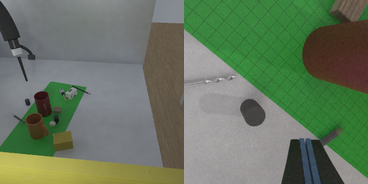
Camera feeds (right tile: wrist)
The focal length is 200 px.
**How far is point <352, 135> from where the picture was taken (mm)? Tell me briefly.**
The depth is 296 mm.

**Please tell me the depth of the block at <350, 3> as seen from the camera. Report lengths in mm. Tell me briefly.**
Roughly 226 mm from the viewpoint.

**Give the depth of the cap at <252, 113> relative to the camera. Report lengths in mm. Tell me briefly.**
I'd estimate 207 mm.

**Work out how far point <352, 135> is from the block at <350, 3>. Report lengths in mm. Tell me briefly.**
approx 184 mm

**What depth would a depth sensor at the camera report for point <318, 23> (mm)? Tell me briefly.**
It's roughly 240 mm from the lens.

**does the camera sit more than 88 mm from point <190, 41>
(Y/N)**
Y.

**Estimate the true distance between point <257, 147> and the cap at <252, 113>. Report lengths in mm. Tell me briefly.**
Straight line: 65 mm.

